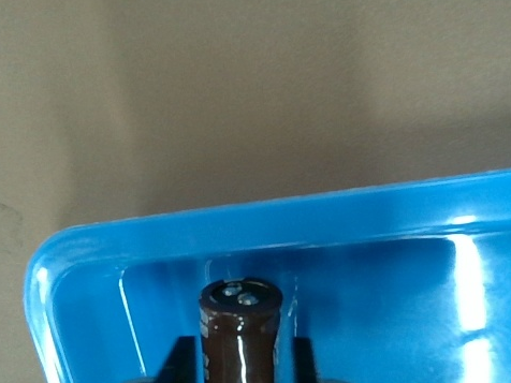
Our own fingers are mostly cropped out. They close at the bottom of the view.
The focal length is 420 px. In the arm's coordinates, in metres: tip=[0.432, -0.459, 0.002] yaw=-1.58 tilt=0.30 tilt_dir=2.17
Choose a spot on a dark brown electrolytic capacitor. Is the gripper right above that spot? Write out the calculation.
Dark brown electrolytic capacitor: pixel (238, 374)
Where the gripper would land: (242, 375)
Gap right in the image ~ 0.006 m
Gap up in the image ~ 0.016 m
Image right, in the arm's axes = (cos(yaw), sin(yaw)) = (cos(-1.58), sin(-1.58)) = (-0.009, -1.000)
Image up, in the arm's axes = (-sin(yaw), cos(yaw)) = (1.000, -0.009)
Move = gap right * image right + gap up * image up = 0.006 * (-0.009, -1.000) + 0.016 * (1.000, -0.009) = (0.016, -0.006) m
New position = tip + move = (0.432, -0.459) + (0.016, -0.006) = (0.448, -0.465) m
Length of the move = sqrt(0.016**2 + (-0.006)**2) = 0.017 m
Lined up (within 0.02 m)? 0.017 < 0.02, so yes
